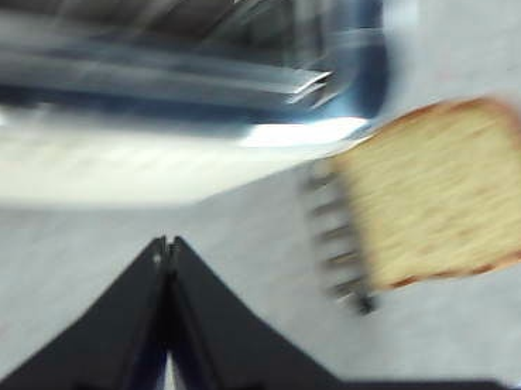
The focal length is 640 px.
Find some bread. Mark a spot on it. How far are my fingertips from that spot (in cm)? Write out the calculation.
Where the fingertips would meet: at (167, 257), depth ≈ 13.3 cm
Bread: at (446, 191), depth ≈ 40.9 cm
Ahead = object depth − fingertip depth = 40.9 − 13.3 = 27.6 cm
Right of the fingertips ≈ 17.8 cm
Down from the fingertips ≈ 1.3 cm
Total distance = √(ahead² + right² + down²) = √(27.6² + 17.8² + 1.3²) = 32.9 cm
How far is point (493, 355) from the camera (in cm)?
50.6
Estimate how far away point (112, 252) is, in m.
0.405
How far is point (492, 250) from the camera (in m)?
0.386
